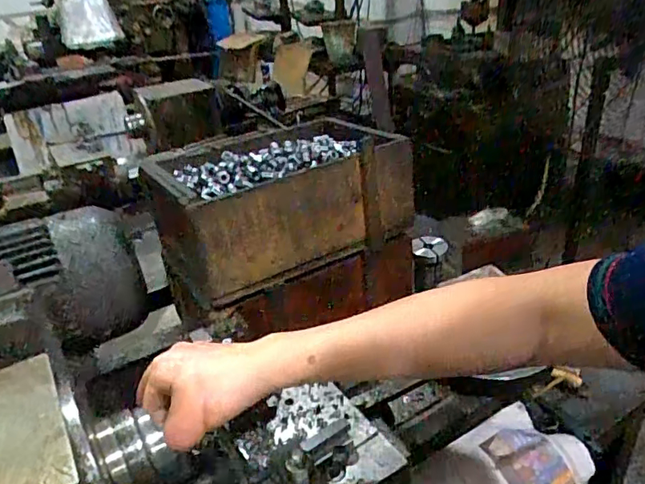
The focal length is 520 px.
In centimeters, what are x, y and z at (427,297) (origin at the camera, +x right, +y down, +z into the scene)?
(8.3, 4.4, 40.4)

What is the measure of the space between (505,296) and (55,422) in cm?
34.6

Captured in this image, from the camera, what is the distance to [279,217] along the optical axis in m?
0.69

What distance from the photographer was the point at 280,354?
1.290 ft

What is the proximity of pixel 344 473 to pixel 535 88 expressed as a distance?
2.046ft

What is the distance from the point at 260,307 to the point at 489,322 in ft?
1.38

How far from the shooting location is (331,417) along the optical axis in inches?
19.30

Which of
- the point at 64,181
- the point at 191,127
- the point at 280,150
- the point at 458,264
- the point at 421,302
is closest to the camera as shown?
the point at 421,302

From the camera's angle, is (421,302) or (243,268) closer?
(421,302)

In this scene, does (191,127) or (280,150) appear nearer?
(280,150)

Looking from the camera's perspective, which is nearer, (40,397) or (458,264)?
(40,397)

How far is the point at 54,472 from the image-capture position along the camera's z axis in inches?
13.63

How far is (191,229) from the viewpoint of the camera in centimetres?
65.9

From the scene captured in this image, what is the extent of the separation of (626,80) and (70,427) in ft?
2.65

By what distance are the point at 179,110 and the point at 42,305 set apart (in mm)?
903

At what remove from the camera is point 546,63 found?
73.2 cm

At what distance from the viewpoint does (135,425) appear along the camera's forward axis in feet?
1.44

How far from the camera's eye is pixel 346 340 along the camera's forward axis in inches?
15.44

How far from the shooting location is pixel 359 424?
1.565 ft

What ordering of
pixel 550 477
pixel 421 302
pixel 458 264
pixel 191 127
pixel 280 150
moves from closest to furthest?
pixel 421 302, pixel 550 477, pixel 280 150, pixel 458 264, pixel 191 127

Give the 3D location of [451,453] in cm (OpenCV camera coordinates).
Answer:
(15.7, 25.8, 62.5)

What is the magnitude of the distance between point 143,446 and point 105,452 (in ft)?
0.10

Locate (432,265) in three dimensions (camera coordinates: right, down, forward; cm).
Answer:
(20.2, 4.4, 94.7)
